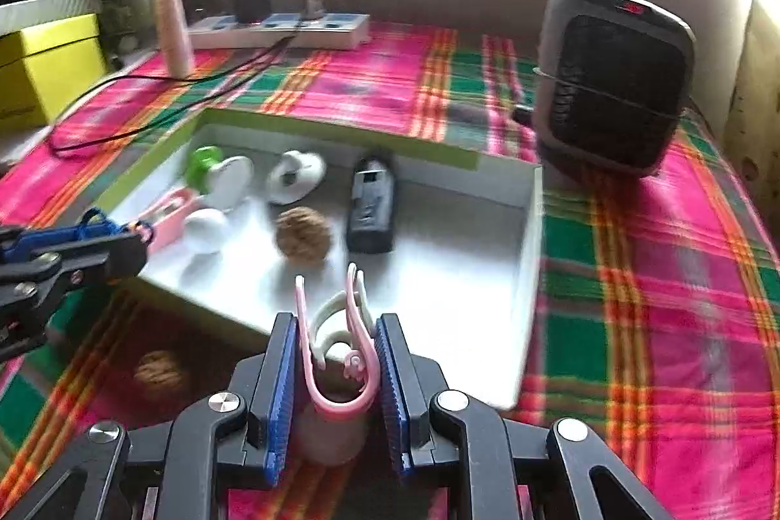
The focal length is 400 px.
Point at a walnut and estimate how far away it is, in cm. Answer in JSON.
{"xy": [304, 233], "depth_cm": 19.8}
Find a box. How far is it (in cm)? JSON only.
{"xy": [13, 85], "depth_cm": 35.4}
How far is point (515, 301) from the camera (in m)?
0.185
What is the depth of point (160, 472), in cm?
6.3
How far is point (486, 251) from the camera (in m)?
0.211
